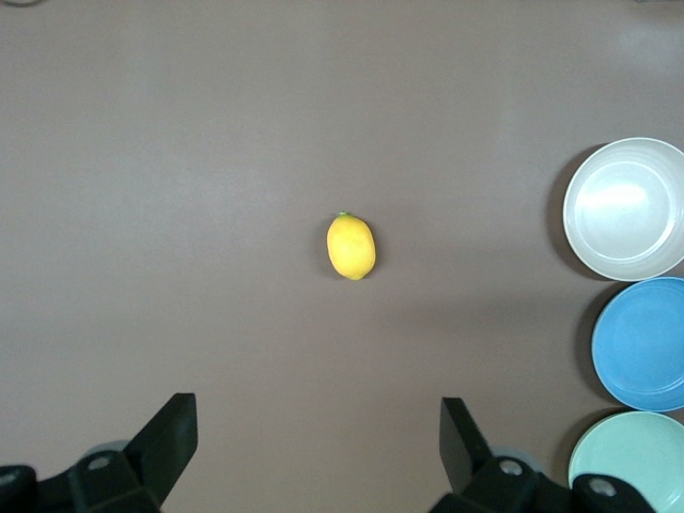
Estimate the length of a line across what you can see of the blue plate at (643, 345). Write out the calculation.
Actual size ~ 18.3 cm
Edges: (637, 283), (637, 408)
Size in pixels = 408 - 283 = 125 px
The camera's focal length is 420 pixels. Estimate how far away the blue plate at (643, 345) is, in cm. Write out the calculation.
Distance from the camera = focal length * actual size / size in pixels = 420 * 18.3 / 125 = 61.5 cm
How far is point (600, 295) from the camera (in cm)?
60.1
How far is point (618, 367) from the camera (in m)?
0.599
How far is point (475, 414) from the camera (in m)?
0.615
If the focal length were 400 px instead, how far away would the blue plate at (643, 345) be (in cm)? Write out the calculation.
Distance from the camera = focal length * actual size / size in pixels = 400 * 18.3 / 125 = 58.6 cm
